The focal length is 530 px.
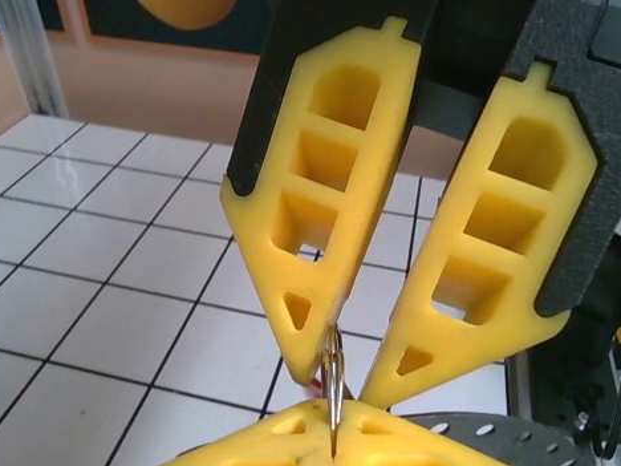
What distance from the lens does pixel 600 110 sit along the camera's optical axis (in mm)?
82

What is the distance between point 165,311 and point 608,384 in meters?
0.410

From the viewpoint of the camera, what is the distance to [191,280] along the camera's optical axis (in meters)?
0.546

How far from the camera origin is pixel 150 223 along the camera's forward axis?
61.6 centimetres

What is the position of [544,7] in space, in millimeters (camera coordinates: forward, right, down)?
(83, 38, -36)

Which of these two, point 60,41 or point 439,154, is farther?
point 60,41

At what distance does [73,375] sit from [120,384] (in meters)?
0.043

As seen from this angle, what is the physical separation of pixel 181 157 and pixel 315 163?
66.1cm

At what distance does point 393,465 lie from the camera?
0.072 metres

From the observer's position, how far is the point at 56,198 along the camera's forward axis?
2.120ft

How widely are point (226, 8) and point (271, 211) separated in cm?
69.4

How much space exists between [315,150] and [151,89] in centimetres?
78.2

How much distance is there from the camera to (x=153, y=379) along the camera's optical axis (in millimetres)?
453

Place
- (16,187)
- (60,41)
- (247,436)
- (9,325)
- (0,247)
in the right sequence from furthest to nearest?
1. (60,41)
2. (16,187)
3. (0,247)
4. (9,325)
5. (247,436)

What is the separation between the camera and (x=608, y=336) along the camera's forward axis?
43.3 cm

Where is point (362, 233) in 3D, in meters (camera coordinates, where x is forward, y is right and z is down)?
(0.092, 0.009, 0.000)

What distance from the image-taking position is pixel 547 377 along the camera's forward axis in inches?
17.80

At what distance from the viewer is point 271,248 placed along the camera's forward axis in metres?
0.093

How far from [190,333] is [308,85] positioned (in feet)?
1.419

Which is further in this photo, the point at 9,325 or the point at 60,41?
the point at 60,41

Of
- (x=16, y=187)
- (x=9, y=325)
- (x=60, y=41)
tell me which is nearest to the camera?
(x=9, y=325)

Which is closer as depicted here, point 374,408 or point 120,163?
point 374,408

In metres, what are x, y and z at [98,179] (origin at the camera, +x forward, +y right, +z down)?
(0.680, -0.272, -0.068)
